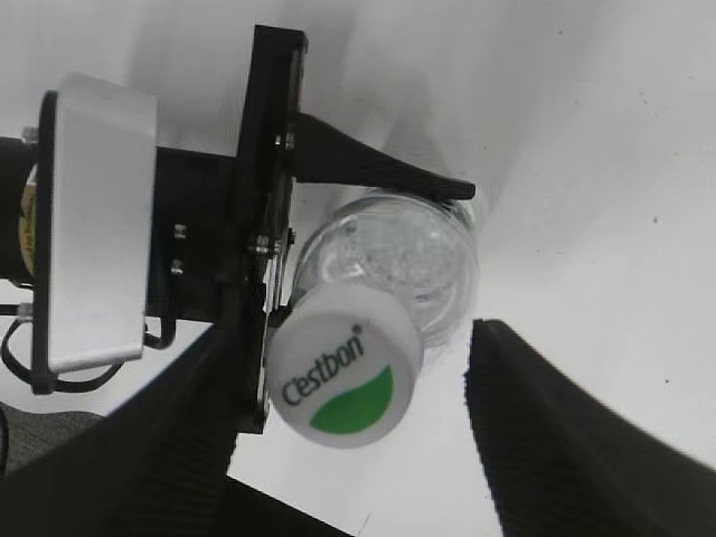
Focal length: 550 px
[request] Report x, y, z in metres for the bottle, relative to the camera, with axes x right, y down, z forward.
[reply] (0.008, 0.008, 0.169)
